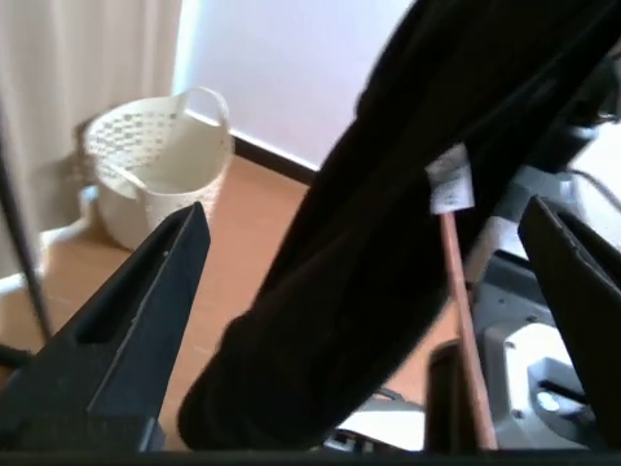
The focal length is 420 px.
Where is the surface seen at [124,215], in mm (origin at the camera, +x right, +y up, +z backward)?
(-496, 47, -1159)

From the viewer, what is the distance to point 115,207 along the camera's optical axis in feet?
3.794

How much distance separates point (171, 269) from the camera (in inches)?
4.87

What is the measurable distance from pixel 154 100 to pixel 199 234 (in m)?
1.265

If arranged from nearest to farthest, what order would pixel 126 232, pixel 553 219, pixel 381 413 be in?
pixel 553 219 → pixel 381 413 → pixel 126 232

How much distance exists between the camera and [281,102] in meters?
1.503

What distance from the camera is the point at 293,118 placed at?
153.2cm

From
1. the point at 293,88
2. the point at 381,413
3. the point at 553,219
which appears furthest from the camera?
the point at 293,88

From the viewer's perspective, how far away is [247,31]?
1.363 meters

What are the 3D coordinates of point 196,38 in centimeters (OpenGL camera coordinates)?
(-37.7, 64.6, -141.4)

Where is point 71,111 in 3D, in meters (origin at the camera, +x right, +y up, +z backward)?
(-0.575, 0.293, -1.047)

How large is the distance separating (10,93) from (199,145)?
0.591m

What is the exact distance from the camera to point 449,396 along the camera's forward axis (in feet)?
1.348

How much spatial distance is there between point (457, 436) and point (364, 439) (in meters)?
0.642

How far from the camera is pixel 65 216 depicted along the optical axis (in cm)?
123.3

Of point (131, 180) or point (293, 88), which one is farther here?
point (293, 88)

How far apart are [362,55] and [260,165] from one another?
0.600 metres

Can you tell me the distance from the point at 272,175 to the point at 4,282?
3.023 ft

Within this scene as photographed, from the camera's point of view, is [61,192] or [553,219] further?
[61,192]

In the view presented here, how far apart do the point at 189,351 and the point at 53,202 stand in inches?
20.99

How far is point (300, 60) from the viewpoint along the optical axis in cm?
138.0

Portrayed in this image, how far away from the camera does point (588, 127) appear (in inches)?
18.71

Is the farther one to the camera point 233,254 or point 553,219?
point 233,254
